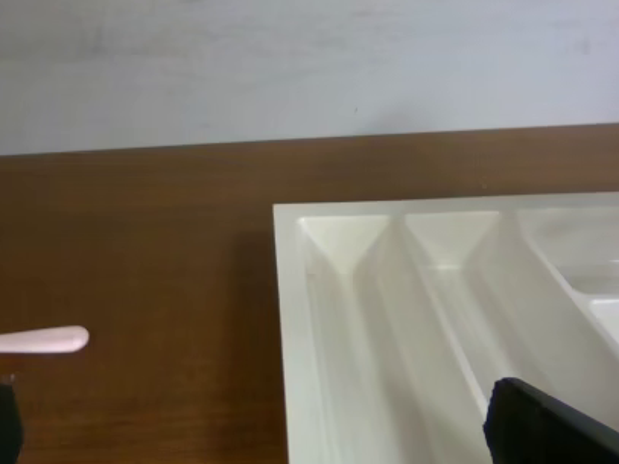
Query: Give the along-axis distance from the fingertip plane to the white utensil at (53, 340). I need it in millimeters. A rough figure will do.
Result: I'd say 201 millimeters.
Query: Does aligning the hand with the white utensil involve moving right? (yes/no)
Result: No.
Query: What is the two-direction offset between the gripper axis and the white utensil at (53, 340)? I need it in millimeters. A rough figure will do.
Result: It's 141 millimeters left and 144 millimeters down in the gripper's frame.
